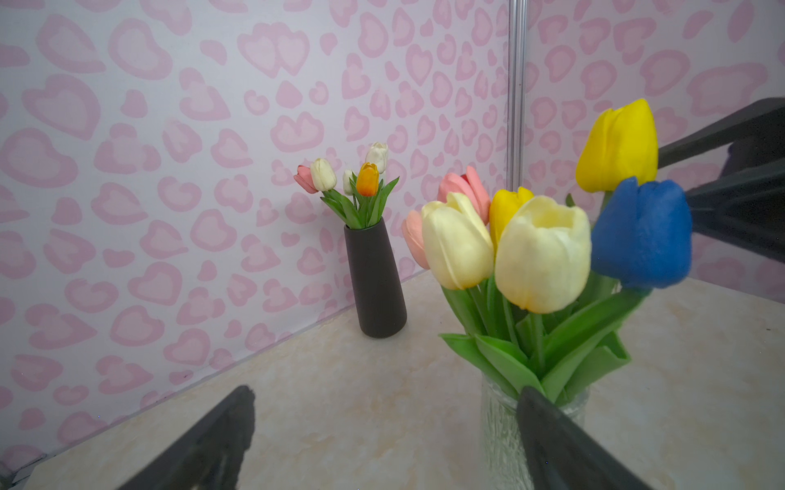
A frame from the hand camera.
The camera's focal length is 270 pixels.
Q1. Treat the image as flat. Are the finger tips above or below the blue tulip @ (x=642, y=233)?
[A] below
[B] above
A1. [A] below

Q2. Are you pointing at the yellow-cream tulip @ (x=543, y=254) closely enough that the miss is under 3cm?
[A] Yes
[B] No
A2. [B] No

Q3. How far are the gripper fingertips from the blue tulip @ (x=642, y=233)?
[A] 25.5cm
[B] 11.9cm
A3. [B] 11.9cm

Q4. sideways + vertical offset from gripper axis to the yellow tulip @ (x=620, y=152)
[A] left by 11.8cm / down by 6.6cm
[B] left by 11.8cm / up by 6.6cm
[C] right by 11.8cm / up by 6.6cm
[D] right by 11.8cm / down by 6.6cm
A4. [C] right by 11.8cm / up by 6.6cm

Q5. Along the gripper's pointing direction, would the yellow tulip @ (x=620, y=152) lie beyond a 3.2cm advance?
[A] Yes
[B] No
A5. [A] Yes

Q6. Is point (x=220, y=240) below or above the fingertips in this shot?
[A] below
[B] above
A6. [B] above

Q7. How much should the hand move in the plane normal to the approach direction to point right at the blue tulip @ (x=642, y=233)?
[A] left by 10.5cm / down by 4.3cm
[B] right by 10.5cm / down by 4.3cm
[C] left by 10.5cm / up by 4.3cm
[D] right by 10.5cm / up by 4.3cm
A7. [D] right by 10.5cm / up by 4.3cm

